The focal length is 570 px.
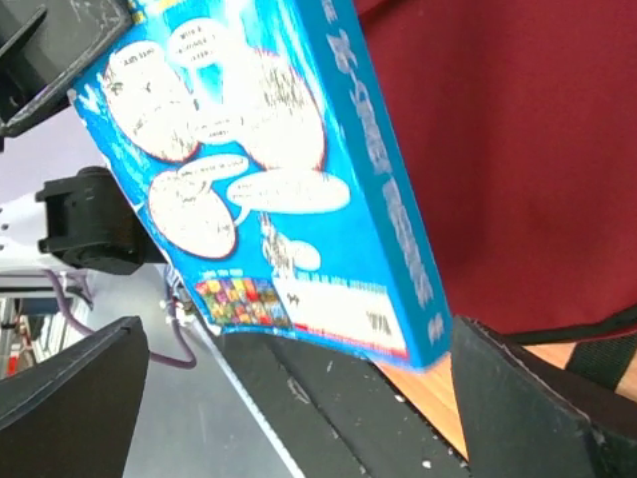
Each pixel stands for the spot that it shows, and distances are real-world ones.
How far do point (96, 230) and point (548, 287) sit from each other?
1.242 feet

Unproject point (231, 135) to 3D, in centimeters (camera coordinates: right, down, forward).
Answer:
(-3.0, -3.6, 20.0)

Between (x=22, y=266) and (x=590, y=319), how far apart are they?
0.459 meters

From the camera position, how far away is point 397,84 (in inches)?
11.82

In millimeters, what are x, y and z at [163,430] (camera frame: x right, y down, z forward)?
(-180, 222, 648)

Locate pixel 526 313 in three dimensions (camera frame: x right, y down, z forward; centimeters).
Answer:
(8.8, 3.2, 24.5)

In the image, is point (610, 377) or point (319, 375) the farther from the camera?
point (319, 375)

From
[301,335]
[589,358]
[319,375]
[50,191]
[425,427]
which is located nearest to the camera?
[301,335]

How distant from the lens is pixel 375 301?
20.0cm

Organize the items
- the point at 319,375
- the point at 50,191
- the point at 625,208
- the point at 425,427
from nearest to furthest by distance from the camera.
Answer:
the point at 625,208 → the point at 425,427 → the point at 319,375 → the point at 50,191

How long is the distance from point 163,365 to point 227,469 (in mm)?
168

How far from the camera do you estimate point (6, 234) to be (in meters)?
0.485

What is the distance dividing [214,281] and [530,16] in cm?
17.2

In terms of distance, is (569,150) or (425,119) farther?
(425,119)

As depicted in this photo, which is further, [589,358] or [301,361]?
[301,361]

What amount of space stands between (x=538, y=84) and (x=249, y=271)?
0.138 metres

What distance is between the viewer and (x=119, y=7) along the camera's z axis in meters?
0.188

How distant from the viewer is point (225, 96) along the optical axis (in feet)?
0.628

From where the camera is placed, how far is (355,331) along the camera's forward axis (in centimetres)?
21.7

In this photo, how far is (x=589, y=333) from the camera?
23.6 cm

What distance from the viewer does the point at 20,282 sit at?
0.809 meters

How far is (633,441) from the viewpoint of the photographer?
0.229ft

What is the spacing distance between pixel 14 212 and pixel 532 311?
17.22 inches
